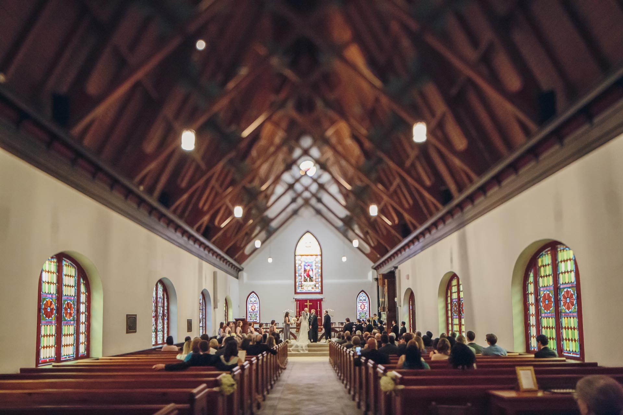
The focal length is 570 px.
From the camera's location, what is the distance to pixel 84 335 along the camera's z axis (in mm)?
10406

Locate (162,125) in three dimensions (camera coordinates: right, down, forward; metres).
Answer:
(-3.01, -1.65, 11.48)

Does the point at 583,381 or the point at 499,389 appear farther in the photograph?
the point at 499,389

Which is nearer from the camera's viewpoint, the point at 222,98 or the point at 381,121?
the point at 222,98

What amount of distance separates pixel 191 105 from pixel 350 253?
18536 millimetres

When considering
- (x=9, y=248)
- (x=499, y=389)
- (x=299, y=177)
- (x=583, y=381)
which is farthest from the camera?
(x=299, y=177)

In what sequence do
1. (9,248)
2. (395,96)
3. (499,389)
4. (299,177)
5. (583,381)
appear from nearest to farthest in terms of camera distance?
(583,381), (499,389), (9,248), (395,96), (299,177)

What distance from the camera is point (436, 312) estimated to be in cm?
1631

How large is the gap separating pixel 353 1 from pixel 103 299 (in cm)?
736

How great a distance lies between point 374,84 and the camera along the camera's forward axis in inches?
425

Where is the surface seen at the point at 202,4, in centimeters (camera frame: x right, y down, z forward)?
(-167, -311, 871)

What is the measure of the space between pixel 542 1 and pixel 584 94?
1.35m

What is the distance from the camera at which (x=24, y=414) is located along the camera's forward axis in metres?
4.28

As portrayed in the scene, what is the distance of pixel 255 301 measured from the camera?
29031 mm

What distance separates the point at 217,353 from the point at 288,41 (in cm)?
653

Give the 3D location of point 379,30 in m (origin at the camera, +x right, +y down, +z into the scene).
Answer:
(1.33, -3.45, 11.09)

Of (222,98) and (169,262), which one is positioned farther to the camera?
(169,262)

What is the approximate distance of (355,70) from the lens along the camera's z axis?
10.8 m

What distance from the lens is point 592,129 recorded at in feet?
24.9

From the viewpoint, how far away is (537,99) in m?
8.89

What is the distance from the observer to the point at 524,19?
26.1 feet

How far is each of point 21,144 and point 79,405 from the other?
447cm

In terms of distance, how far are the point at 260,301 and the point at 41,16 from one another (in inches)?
906
